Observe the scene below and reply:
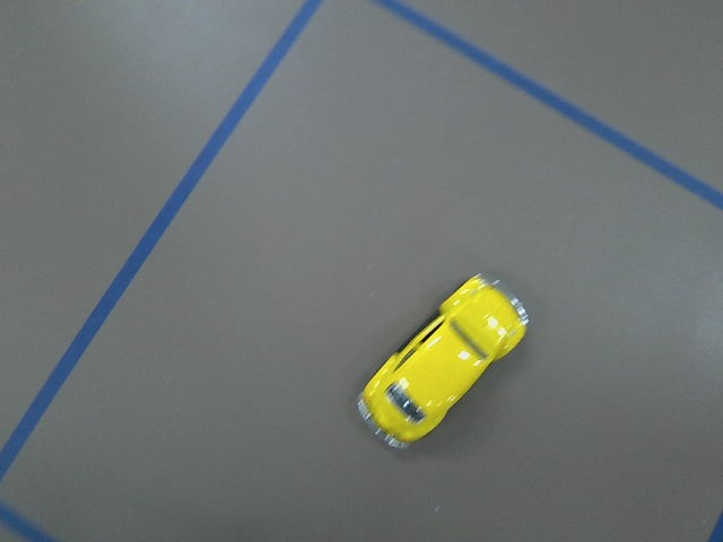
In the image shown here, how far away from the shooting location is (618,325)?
334 millimetres

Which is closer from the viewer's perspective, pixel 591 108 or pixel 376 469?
pixel 376 469

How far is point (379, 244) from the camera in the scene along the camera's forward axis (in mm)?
338

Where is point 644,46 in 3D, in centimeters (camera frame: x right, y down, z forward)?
(18.9, -15.2, 34.9)

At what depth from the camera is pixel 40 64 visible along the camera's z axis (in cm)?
34.5

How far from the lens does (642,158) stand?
1.126 ft

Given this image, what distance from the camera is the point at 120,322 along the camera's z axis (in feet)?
1.084

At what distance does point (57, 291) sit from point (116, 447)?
0.105 m

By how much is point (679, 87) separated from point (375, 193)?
0.705ft

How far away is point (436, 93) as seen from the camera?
347 mm

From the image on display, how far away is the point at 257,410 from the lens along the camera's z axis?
32.7cm

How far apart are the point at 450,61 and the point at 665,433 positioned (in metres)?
0.276

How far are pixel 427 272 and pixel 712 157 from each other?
203 mm

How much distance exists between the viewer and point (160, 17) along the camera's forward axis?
35.0 centimetres

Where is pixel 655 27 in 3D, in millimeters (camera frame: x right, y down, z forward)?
(198, -165, 351)

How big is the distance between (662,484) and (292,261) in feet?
0.889

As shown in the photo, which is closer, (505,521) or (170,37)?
(505,521)

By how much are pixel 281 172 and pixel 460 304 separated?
0.142 m

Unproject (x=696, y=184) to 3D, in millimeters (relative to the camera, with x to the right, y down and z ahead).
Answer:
(219, -58, 342)

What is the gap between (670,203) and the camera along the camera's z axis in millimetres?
341
